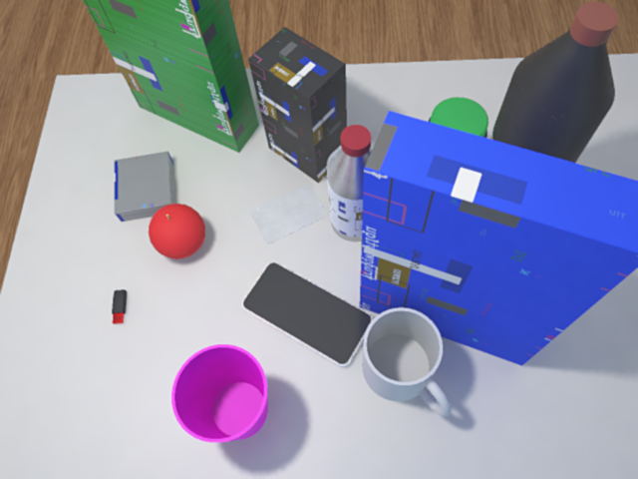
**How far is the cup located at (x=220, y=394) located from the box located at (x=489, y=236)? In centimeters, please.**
36.2

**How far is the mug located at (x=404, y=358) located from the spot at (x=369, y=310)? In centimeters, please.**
6.8

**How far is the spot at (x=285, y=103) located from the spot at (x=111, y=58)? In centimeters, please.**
134.2

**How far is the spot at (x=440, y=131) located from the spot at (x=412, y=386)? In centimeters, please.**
26.1

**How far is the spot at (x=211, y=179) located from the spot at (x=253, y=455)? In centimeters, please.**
35.2

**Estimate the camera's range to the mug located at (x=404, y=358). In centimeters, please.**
63.1

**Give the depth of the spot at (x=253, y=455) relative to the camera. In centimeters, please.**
60.0

